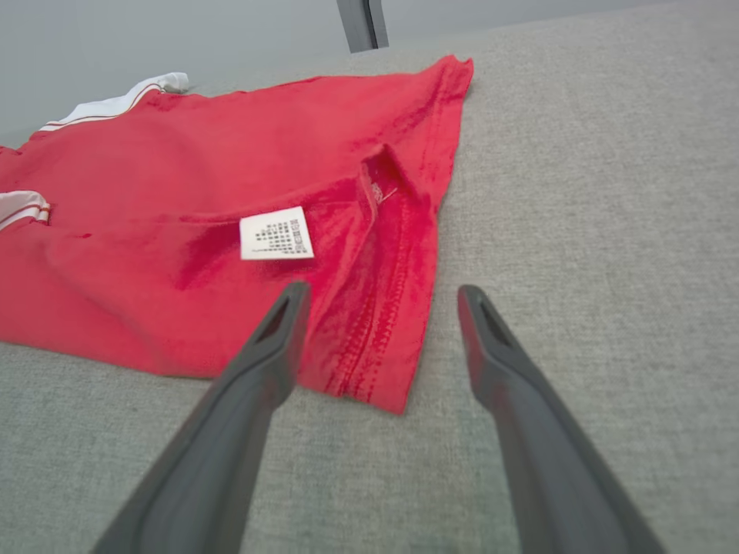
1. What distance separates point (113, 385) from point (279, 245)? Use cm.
9.4cm.
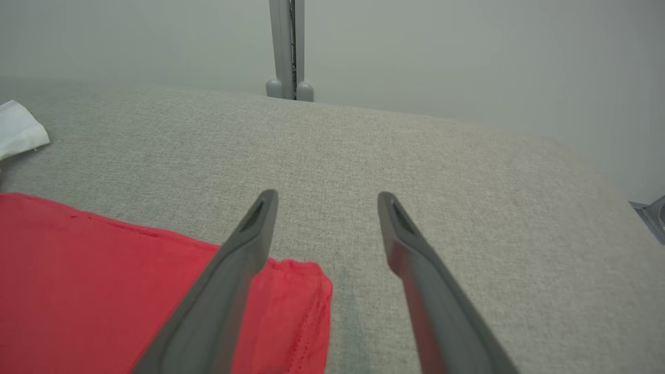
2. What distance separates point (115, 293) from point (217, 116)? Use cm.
18.6cm.
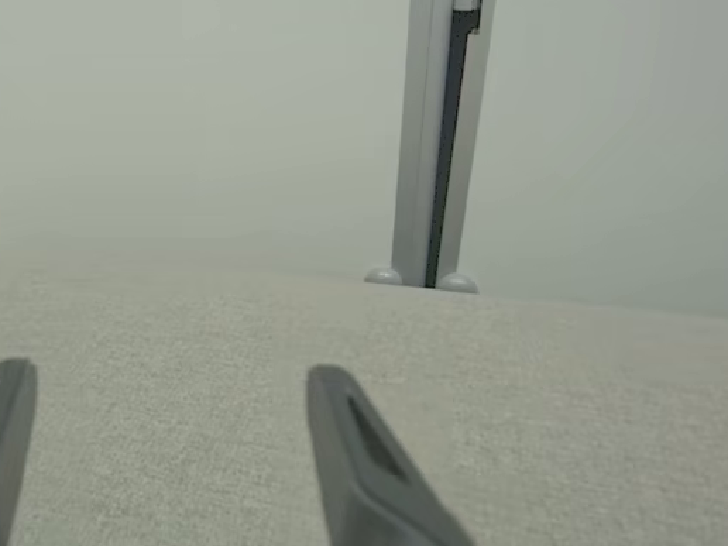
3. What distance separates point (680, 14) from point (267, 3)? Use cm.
33.4cm.
